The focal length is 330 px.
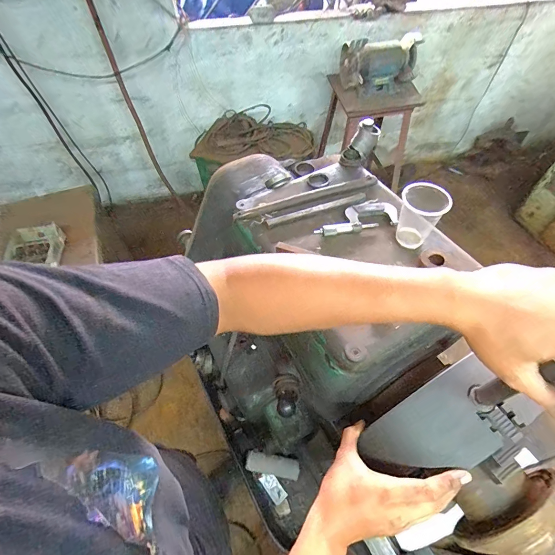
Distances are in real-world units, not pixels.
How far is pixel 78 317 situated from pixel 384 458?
37.0 centimetres

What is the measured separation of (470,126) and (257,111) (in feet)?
4.442

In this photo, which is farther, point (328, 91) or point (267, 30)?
point (328, 91)

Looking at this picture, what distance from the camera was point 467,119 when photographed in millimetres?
2013

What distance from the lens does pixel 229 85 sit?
67.11 inches

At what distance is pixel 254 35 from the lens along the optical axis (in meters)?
1.517

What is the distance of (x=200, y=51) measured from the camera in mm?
1506

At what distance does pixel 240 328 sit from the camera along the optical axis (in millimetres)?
343

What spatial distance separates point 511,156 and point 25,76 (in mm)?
2746

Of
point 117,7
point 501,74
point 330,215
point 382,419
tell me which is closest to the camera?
point 382,419

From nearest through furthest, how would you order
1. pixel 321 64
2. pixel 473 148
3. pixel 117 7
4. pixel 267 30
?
pixel 117 7 < pixel 267 30 < pixel 321 64 < pixel 473 148

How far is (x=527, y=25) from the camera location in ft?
5.448

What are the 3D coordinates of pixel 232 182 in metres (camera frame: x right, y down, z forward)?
(-0.097, -0.204, 0.708)

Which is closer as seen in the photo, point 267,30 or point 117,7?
point 117,7

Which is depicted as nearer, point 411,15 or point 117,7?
point 117,7

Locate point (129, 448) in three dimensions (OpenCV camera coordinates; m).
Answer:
(-0.133, 0.154, 0.295)

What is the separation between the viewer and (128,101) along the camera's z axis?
1.601 meters

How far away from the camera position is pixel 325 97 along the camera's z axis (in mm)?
1821

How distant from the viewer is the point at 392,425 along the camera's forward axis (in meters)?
0.404

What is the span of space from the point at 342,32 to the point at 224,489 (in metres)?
2.072

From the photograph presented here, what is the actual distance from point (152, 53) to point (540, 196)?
2.017 meters

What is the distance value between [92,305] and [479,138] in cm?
257.5

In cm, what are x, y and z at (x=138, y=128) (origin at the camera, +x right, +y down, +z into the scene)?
(-72.4, -77.8, 171.5)
